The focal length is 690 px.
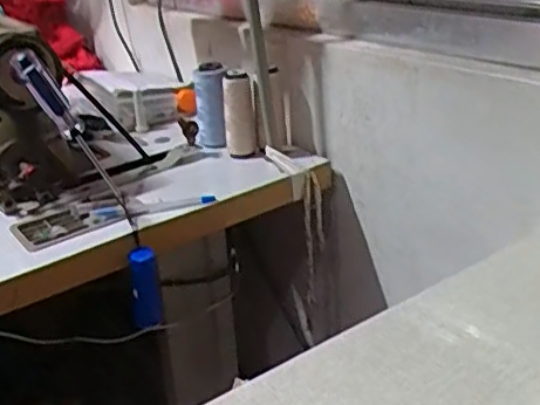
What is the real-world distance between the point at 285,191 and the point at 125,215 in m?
0.21

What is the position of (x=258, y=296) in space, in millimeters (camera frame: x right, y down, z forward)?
(-19, 154, 1121)

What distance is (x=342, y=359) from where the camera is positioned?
0.53 metres

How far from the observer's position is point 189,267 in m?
0.92

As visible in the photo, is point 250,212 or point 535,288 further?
point 250,212

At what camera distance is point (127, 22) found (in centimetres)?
136.4

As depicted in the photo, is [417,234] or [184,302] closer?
[417,234]

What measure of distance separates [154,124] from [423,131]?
48.6cm

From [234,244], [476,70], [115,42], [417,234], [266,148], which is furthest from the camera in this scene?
[115,42]

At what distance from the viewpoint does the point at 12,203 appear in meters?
0.84

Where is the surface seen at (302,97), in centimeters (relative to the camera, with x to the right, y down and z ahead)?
(4.7, -15.0, 98.3)

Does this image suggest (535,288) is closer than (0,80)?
Yes

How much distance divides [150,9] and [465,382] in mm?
1053

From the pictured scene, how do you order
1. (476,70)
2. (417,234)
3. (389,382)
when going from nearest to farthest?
(389,382)
(476,70)
(417,234)

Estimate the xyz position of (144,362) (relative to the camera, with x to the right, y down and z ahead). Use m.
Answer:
(-0.173, 0.221, 0.944)

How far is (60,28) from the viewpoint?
150.7 cm

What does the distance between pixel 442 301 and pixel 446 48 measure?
31.1cm

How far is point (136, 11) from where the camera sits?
4.422 feet

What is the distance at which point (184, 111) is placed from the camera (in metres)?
1.15

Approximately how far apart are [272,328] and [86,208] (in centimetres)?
45.7

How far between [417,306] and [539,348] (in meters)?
0.10

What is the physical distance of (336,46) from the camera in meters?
0.88

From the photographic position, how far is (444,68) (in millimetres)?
740
